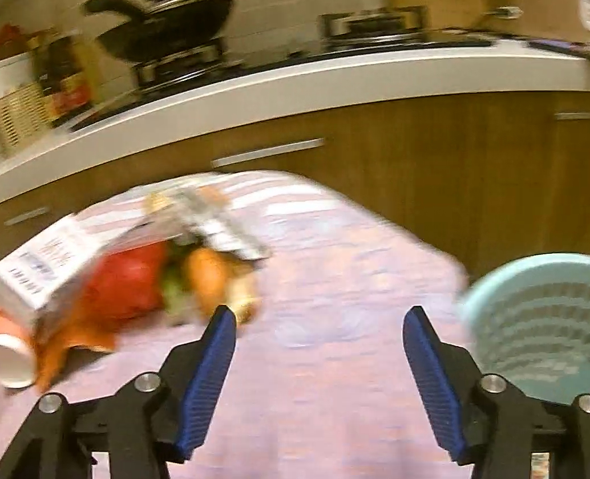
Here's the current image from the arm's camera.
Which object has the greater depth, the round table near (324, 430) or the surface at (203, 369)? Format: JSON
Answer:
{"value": "round table near (324, 430)"}
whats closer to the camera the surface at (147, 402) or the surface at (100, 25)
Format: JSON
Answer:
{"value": "surface at (147, 402)"}
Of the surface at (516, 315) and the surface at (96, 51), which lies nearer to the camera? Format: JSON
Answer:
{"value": "surface at (516, 315)"}
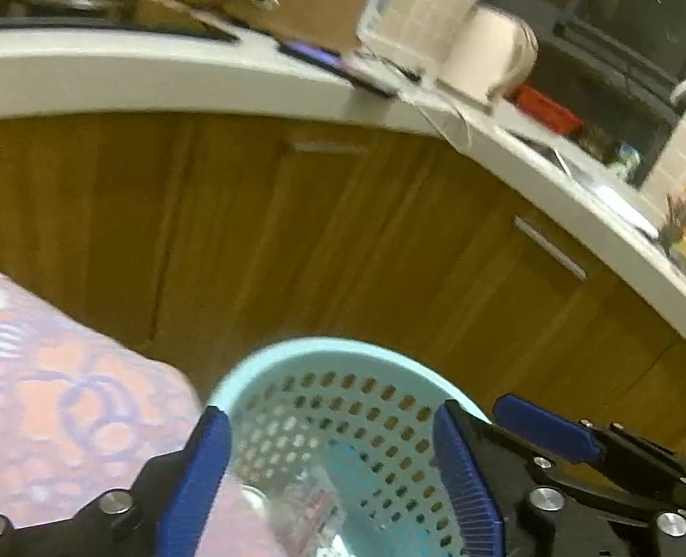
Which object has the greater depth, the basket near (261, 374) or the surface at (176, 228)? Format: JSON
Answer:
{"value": "surface at (176, 228)"}
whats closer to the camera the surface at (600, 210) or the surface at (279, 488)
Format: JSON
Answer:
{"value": "surface at (279, 488)"}
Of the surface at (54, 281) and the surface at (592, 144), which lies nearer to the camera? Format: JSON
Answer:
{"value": "surface at (54, 281)"}
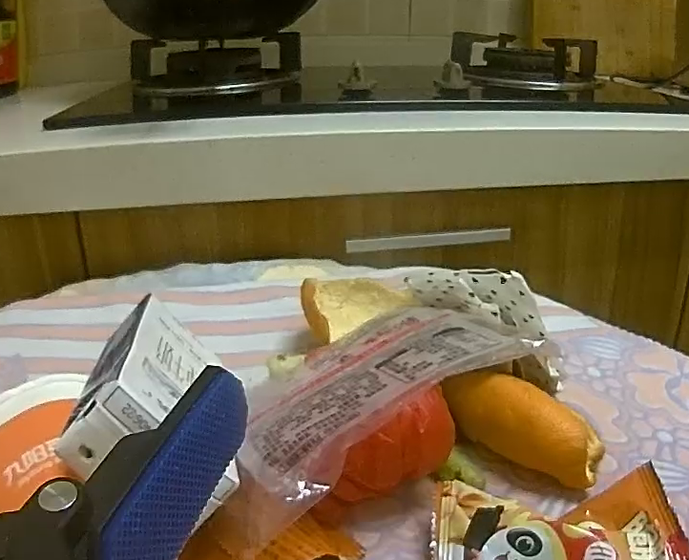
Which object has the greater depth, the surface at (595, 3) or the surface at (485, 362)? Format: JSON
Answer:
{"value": "surface at (595, 3)"}
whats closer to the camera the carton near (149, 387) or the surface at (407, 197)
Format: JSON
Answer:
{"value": "carton near (149, 387)"}
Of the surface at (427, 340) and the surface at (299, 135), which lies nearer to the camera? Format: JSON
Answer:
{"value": "surface at (427, 340)"}
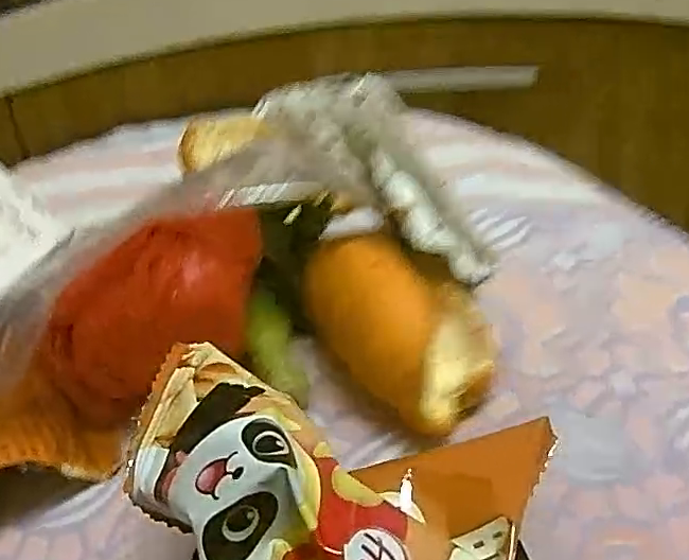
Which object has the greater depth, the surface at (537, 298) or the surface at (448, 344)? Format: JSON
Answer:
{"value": "surface at (537, 298)"}
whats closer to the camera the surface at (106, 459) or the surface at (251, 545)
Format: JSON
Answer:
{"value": "surface at (251, 545)"}
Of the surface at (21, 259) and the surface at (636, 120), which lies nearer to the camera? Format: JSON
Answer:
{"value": "surface at (21, 259)"}
